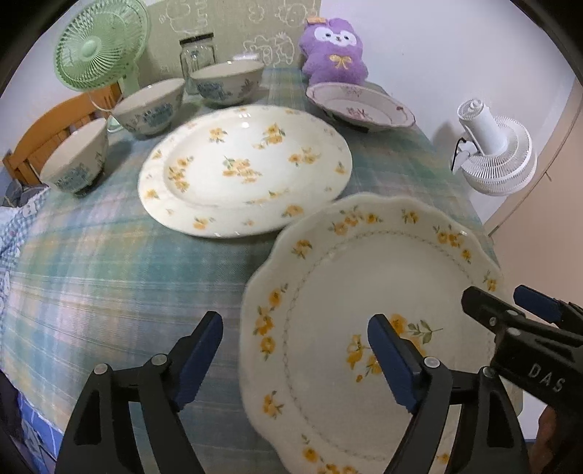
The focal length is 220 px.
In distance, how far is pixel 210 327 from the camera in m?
0.093

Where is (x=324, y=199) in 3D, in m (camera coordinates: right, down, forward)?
(0.022, -0.039, 0.158)

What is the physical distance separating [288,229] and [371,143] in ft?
0.689

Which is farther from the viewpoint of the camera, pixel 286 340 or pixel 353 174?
pixel 353 174

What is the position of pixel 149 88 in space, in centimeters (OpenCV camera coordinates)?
(-24.7, -28.3, 24.3)

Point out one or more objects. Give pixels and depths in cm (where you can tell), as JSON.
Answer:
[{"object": "scalloped plate", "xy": [364, 291], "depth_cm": 15.1}, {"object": "purple plush toy", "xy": [333, 55]}, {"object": "round flowered plate", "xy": [244, 171], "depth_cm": 20.9}, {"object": "pink-trimmed shallow dish", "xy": [358, 105], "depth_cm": 31.6}]

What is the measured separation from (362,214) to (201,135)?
0.656ft

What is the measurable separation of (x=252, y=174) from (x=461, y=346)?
0.240 m

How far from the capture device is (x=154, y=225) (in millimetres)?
181

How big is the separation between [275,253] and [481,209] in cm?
125.9

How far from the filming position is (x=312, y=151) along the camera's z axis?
0.207 meters

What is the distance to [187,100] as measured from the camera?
33.8 cm

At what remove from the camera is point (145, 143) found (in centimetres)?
25.5

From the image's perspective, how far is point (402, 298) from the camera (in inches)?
5.91

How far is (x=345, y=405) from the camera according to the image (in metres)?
0.113

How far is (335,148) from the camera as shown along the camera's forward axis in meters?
0.194

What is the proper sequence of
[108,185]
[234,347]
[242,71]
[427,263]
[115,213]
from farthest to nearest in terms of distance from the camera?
[242,71], [108,185], [115,213], [427,263], [234,347]

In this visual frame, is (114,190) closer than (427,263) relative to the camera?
No
